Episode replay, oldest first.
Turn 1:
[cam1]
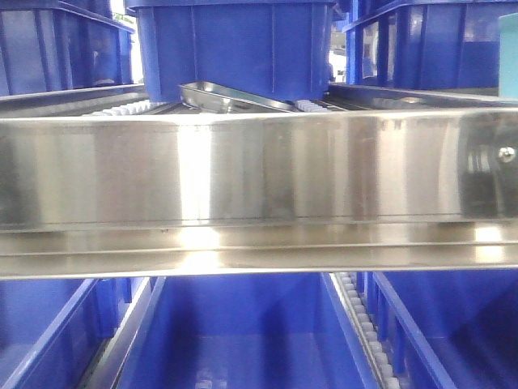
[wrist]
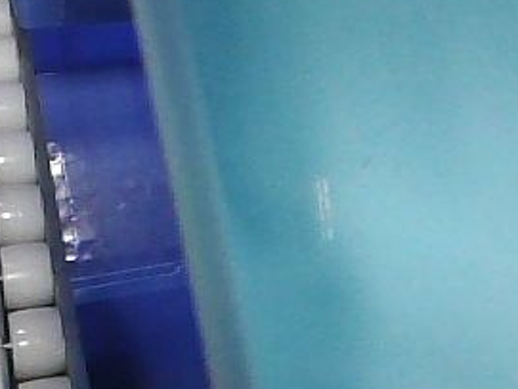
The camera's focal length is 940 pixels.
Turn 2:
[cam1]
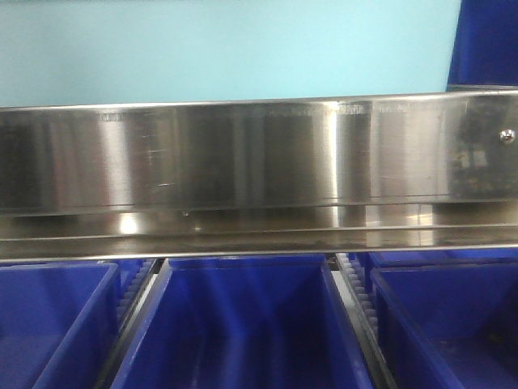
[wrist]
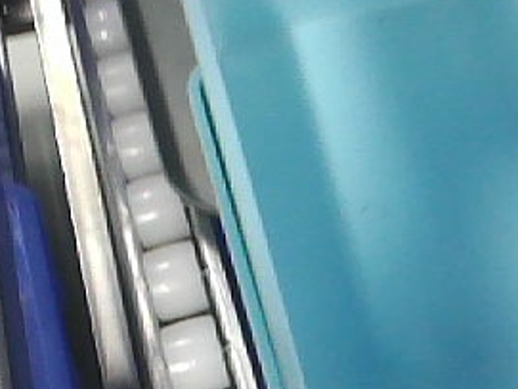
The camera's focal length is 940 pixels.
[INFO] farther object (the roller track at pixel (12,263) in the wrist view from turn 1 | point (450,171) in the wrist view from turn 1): the roller track at pixel (12,263) in the wrist view from turn 1
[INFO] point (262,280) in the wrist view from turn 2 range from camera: 196 mm
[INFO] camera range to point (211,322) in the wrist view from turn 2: 357 mm
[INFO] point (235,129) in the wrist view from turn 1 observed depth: 180 mm
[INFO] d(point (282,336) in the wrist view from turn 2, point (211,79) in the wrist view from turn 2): 60 mm
